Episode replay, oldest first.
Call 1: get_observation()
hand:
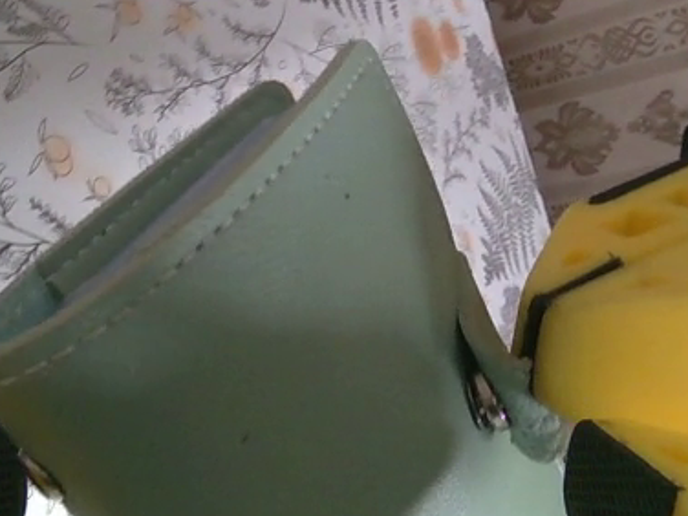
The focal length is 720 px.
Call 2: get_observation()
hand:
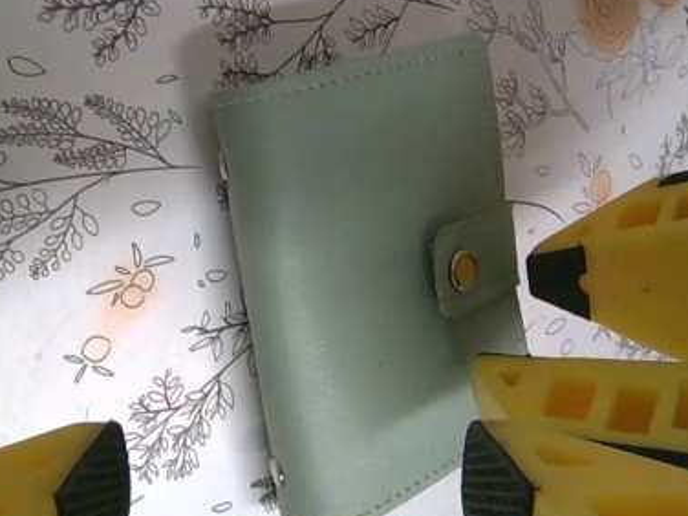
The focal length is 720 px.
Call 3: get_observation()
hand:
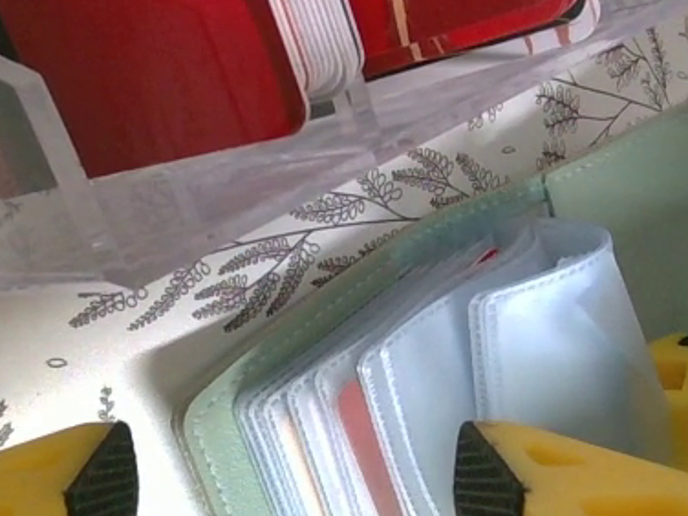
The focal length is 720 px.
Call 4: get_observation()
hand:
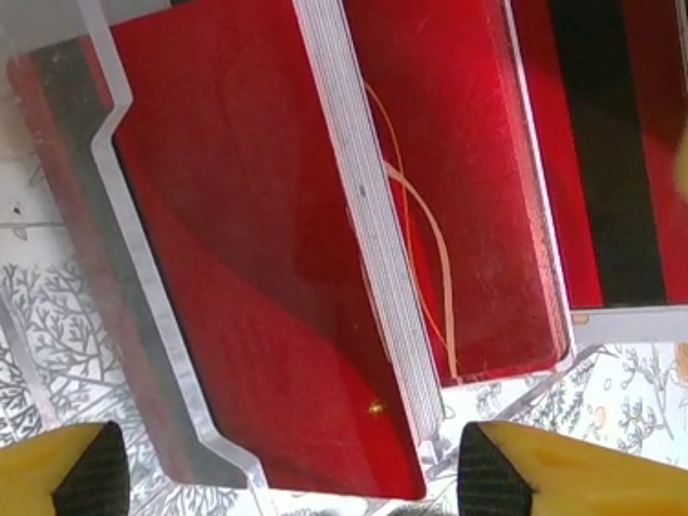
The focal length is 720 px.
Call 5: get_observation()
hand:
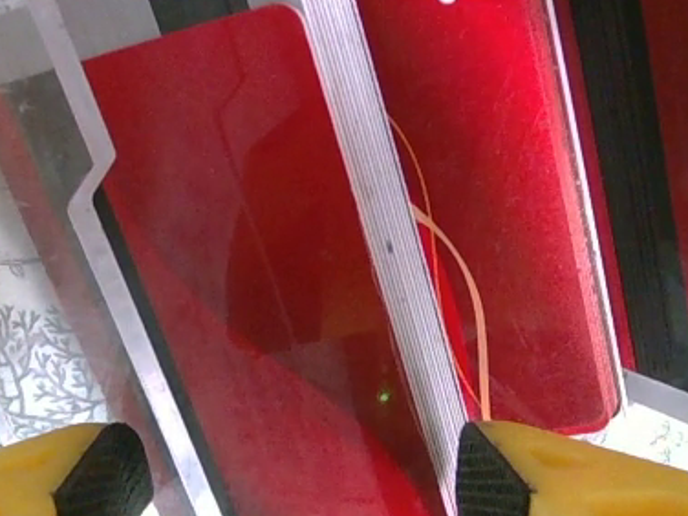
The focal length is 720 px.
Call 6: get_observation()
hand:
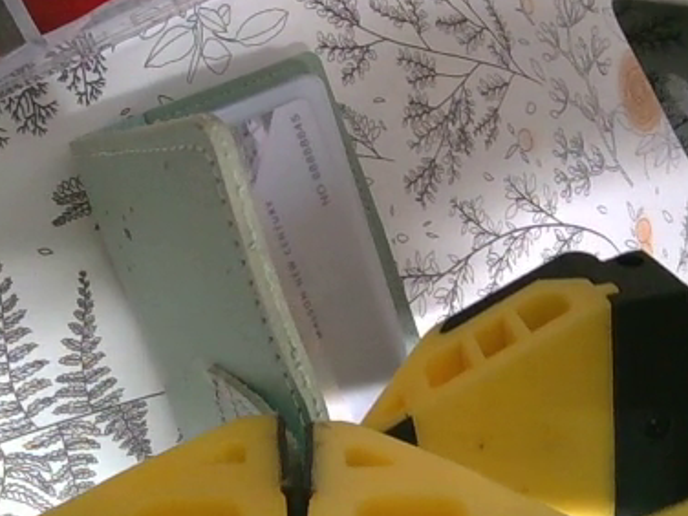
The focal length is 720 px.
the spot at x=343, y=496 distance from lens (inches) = 2.8
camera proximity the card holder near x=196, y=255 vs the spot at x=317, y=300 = card holder near x=196, y=255
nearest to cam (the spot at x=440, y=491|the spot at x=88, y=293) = spot at x=440, y=491
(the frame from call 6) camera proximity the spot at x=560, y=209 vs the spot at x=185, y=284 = spot at x=185, y=284
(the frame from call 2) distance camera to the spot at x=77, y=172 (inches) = 5.4
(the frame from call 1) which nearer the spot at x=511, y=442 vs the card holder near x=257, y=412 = card holder near x=257, y=412
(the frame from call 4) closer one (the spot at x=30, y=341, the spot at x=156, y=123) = spot at x=156, y=123
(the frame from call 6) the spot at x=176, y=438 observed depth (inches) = 7.1
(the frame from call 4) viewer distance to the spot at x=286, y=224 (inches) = 4.1
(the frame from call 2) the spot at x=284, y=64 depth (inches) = 6.4
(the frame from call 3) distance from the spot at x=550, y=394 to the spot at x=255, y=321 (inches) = 2.3
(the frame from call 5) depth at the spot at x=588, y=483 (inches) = 2.9
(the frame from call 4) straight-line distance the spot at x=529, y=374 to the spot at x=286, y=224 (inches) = 2.3
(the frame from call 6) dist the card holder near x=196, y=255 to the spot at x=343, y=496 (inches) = 2.3
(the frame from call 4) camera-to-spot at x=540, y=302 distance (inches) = 5.2
